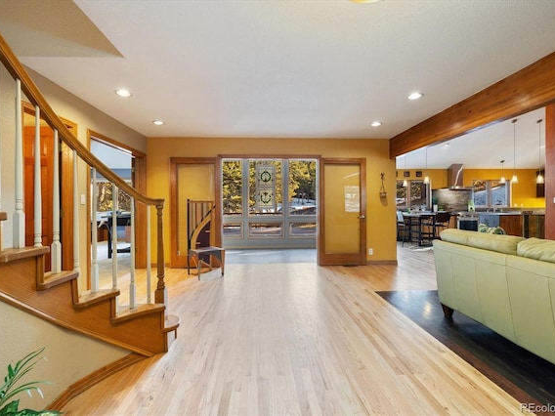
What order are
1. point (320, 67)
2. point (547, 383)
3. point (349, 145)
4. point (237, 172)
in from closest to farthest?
point (547, 383), point (320, 67), point (349, 145), point (237, 172)

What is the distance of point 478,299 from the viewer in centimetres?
229

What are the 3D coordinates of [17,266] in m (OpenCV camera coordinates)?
(-1.26, 0.28, 1.27)

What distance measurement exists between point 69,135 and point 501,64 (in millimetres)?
3418

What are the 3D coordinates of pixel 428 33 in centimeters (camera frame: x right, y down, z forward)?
(107, -124, 194)

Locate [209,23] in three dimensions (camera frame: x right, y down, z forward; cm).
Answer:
(-46, -123, 179)

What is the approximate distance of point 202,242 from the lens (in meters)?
4.68

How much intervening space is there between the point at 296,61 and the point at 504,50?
164 centimetres

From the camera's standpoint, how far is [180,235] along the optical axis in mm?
4896

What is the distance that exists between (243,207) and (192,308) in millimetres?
4697

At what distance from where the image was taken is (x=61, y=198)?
2951 millimetres

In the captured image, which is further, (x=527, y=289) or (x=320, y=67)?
(x=320, y=67)

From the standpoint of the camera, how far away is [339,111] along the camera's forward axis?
358 cm

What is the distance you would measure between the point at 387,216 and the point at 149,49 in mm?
4605

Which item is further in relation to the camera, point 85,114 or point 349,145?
point 349,145

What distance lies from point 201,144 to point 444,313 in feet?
14.2

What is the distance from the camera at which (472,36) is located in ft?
6.52

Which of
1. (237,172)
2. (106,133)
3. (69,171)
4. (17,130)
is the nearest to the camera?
(17,130)

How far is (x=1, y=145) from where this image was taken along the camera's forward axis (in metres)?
2.10

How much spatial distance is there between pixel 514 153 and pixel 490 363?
10.3 meters

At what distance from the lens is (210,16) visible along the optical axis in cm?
172

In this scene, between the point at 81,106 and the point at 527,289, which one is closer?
the point at 527,289

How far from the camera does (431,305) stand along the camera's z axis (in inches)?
122
